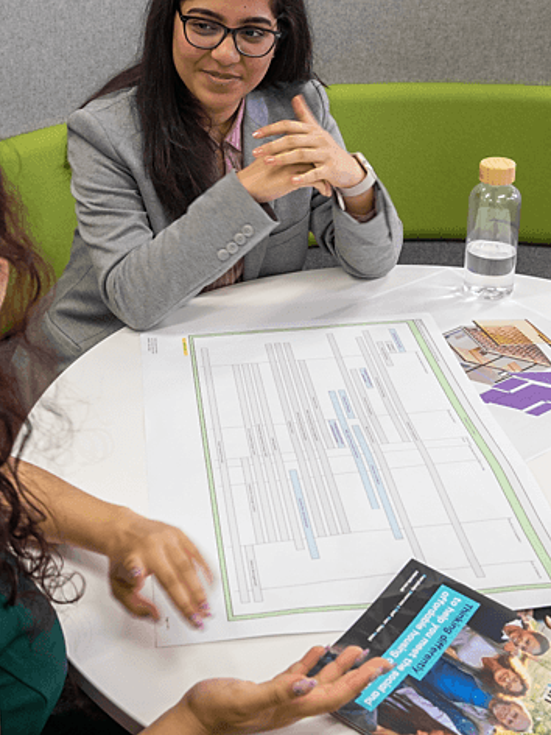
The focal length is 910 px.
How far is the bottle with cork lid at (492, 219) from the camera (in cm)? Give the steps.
Endpoints: (498, 157), (487, 297)
Real span: about 24.1 cm
Apparent span = sqrt((498 - 487)^2 + (297 - 157)^2) = 140 px
Depth = focal length * real span / apparent span = 910 * 24.1 / 140 = 156.7 cm
